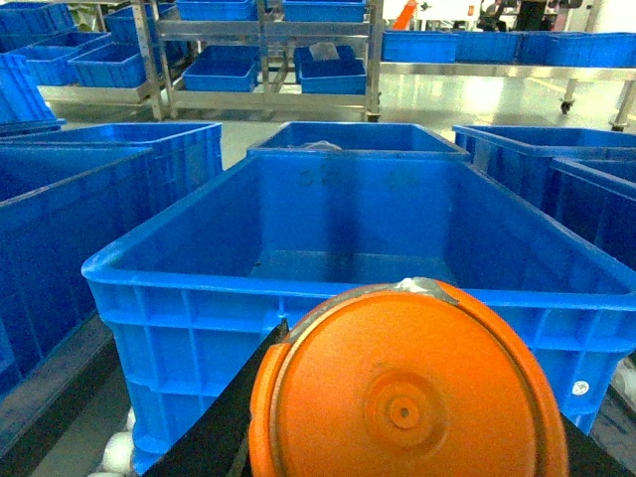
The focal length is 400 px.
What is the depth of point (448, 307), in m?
0.066
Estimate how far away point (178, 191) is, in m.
0.788
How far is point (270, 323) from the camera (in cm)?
21.4
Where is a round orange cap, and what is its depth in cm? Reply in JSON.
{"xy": [407, 398], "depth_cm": 6.1}
